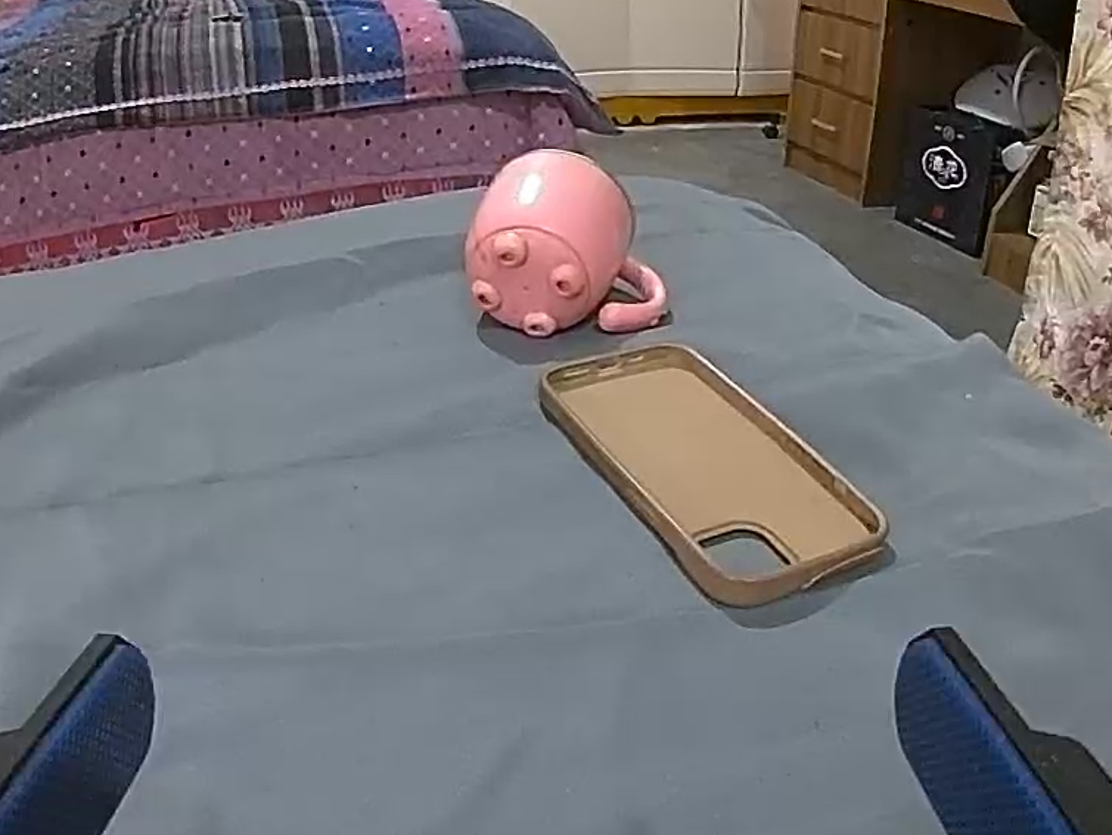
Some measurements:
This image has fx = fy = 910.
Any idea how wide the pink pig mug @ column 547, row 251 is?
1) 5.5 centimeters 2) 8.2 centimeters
2
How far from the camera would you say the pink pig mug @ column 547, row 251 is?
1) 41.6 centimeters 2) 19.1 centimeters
1
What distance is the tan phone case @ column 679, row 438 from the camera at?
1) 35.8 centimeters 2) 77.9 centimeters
1
